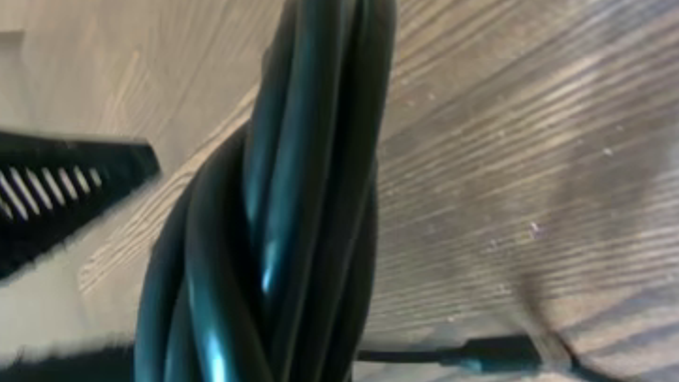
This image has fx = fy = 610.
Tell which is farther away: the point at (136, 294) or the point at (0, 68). point at (0, 68)
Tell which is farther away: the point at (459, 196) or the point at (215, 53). point at (215, 53)
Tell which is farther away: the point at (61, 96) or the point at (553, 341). point at (61, 96)
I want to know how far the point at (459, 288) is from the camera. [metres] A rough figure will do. 0.28
